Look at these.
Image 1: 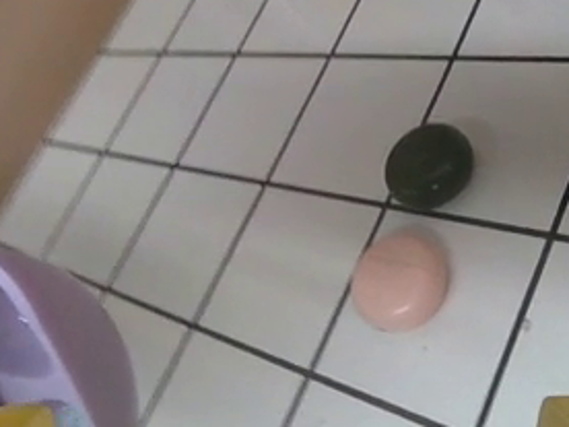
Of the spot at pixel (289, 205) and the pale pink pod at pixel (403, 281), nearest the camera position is the pale pink pod at pixel (403, 281).
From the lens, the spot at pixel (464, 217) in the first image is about 41.7 cm away.
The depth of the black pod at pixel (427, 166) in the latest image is 42.5 cm.
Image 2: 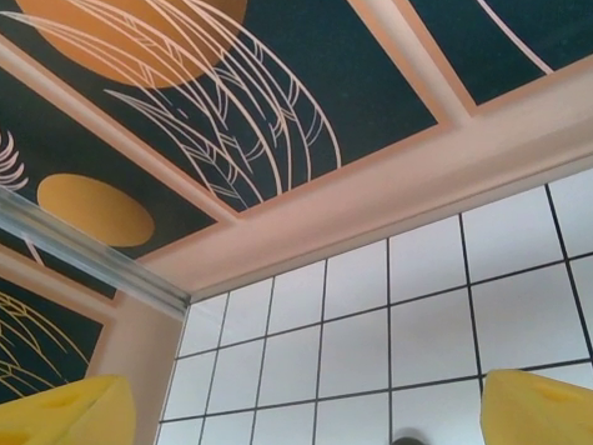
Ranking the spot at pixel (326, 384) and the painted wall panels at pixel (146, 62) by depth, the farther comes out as the spot at pixel (326, 384).
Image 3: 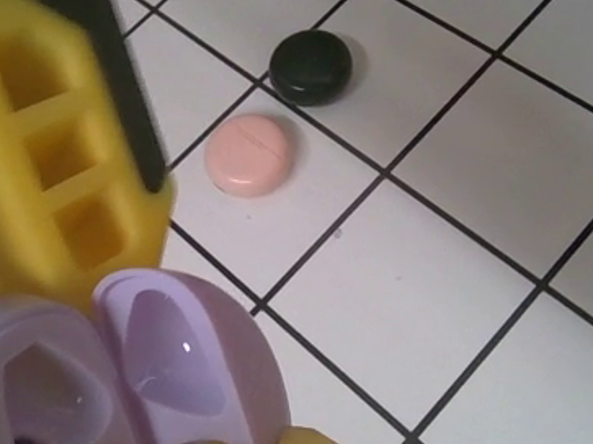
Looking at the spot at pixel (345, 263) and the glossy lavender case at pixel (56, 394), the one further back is the spot at pixel (345, 263).
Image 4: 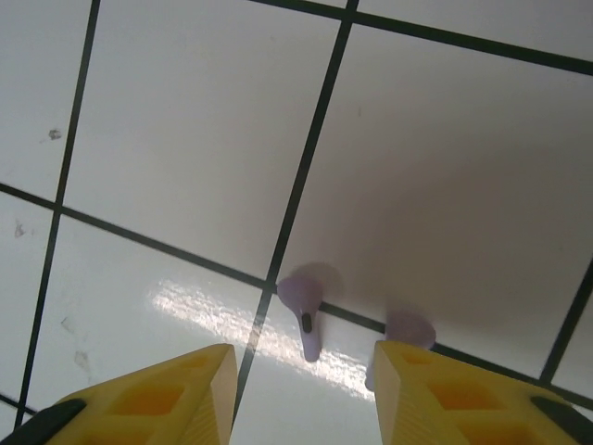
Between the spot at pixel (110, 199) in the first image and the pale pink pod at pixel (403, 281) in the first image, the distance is 30.3 cm.
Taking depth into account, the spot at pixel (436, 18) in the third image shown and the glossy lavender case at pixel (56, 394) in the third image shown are 37.1 cm apart.
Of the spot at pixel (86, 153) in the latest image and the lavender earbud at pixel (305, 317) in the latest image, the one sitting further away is the spot at pixel (86, 153) in the latest image.
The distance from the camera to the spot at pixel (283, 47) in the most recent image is 12.9 cm.
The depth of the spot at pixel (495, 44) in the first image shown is 46.1 cm.
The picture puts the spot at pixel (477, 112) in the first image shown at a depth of 44.6 cm.
